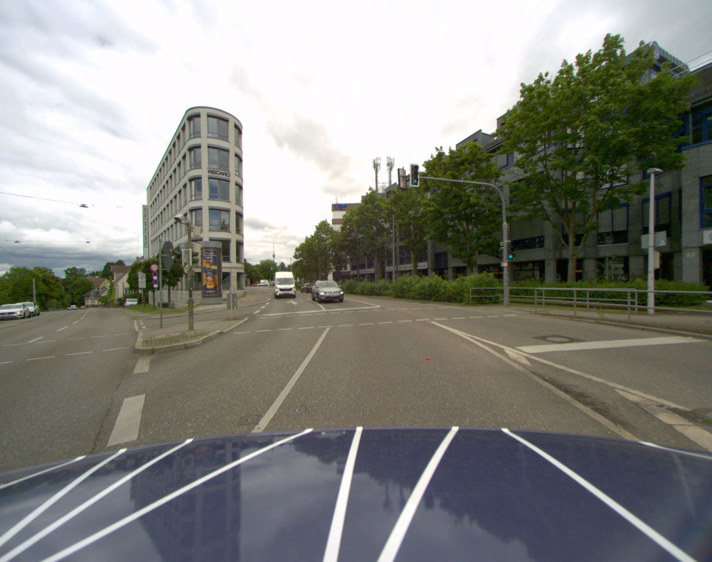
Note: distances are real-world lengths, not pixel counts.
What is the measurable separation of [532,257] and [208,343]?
2455 cm

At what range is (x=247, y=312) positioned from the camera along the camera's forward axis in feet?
58.3

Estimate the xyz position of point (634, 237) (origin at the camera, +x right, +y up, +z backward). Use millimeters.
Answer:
(20090, 3111, -20176)

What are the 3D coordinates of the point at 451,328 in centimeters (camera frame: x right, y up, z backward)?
(303, -150, -888)

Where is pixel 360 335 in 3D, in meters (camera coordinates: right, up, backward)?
(0.14, -1.66, -8.47)

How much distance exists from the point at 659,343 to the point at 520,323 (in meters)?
3.36

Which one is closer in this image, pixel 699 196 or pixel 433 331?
pixel 433 331

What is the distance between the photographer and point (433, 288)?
60.6 feet

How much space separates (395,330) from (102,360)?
26.1 feet

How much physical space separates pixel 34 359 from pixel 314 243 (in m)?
58.7

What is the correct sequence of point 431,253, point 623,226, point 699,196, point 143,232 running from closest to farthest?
point 699,196
point 623,226
point 431,253
point 143,232

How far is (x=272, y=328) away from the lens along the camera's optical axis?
35.7 ft

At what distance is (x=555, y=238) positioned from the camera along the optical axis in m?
21.8

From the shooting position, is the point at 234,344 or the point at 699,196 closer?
the point at 234,344

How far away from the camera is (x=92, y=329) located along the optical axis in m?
15.1

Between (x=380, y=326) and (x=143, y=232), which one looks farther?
(x=143, y=232)

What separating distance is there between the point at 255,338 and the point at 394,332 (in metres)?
4.41

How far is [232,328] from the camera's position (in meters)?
11.0

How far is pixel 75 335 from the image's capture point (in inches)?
492

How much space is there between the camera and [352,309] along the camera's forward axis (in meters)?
16.1

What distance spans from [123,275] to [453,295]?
81.8 meters

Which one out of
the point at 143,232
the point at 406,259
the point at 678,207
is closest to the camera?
the point at 678,207

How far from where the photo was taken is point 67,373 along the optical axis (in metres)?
6.18
